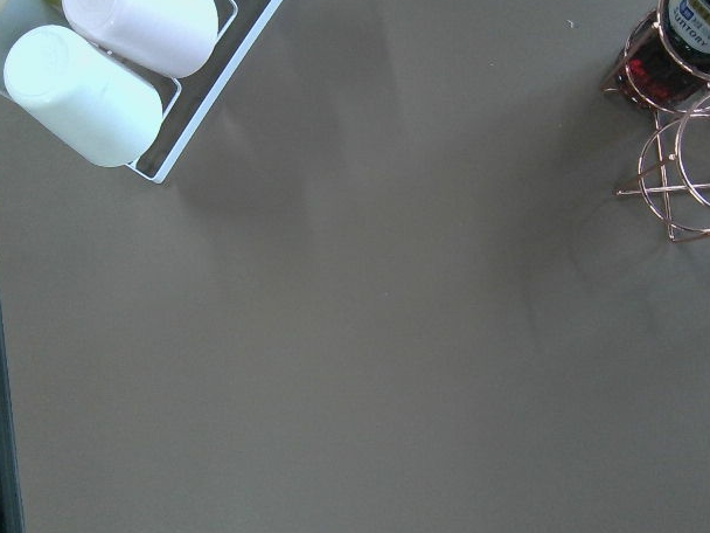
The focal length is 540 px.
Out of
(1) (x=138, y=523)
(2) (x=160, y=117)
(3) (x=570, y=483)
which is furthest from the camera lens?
(1) (x=138, y=523)

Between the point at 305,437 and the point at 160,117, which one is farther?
the point at 305,437

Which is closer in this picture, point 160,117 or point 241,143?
point 160,117

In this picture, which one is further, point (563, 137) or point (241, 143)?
point (241, 143)

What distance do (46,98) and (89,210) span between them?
18.4 cm

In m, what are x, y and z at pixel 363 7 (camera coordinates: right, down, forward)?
(0.008, -0.231, 0.485)

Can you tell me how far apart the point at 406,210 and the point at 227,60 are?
213 millimetres

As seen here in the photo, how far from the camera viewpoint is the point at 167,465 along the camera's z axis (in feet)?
1.556

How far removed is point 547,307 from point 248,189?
0.276 metres

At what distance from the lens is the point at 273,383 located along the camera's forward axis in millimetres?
469

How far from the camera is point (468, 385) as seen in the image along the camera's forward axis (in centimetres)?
44.9

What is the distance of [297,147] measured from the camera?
1.584ft

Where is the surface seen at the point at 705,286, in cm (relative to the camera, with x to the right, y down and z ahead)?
(28.2, 1.6, 43.4)

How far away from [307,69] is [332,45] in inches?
1.22

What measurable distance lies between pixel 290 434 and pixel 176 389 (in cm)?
10.8

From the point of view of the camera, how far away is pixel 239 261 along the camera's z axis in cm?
48.1

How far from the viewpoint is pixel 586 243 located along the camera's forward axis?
447 millimetres

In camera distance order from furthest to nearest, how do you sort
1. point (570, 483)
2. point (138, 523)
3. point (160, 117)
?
point (138, 523), point (570, 483), point (160, 117)

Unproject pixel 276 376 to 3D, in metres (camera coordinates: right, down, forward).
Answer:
(-0.068, 0.095, 0.469)

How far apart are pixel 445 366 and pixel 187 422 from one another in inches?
9.02

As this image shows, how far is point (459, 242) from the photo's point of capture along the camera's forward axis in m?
0.459

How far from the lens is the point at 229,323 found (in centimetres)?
47.8

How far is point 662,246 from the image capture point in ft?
1.444
